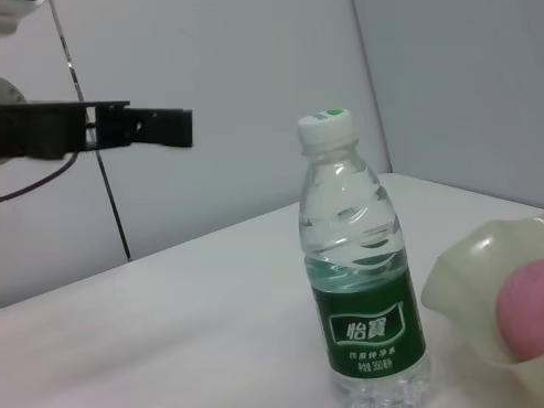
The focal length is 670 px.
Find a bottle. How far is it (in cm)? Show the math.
Position in the image: (349, 223)
Edge pixels: (307, 272), (405, 252)
Size in the image = sqrt((405 - 307)^2 + (272 - 252)^2) = 100 px
Real size: about 5.8 cm
Depth = focal length * real size / size in the image = 670 * 5.8 / 100 = 38.9 cm
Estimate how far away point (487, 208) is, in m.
0.678
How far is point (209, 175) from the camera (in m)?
0.832
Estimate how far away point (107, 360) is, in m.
0.546
